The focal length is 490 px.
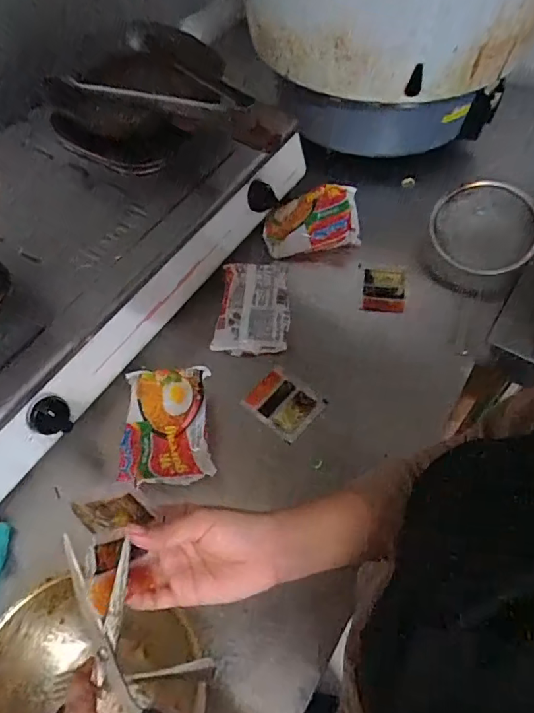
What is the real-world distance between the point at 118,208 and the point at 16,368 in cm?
23.9

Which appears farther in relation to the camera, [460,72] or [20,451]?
[460,72]

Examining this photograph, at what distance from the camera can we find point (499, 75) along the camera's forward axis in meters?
0.723

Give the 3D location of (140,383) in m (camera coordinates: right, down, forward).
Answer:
(-0.152, 0.033, 0.597)

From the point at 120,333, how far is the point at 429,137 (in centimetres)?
60.5

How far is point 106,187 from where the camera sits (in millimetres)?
648

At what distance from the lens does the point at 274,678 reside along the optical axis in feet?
1.531

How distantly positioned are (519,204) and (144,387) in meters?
0.618

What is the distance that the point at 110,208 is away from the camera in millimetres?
635

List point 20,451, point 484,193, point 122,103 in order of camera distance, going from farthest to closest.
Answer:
point 484,193 > point 122,103 > point 20,451

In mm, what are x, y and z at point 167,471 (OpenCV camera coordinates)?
(-110, 127, 547)

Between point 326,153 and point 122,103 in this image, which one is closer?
point 122,103

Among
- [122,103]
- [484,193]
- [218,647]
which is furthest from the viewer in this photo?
[484,193]

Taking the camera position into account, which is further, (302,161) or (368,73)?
(302,161)

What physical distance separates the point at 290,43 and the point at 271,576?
704mm

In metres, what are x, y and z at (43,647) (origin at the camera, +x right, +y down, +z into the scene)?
(-0.209, 0.271, 0.462)

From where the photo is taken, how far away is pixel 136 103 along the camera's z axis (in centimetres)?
63.8

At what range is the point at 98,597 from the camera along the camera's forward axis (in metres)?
0.288

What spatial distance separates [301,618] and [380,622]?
18.2 cm

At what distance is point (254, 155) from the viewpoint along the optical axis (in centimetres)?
65.2

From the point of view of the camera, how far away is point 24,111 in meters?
0.758

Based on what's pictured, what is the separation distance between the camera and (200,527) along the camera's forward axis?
1.054 feet

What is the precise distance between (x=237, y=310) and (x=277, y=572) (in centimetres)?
38.5
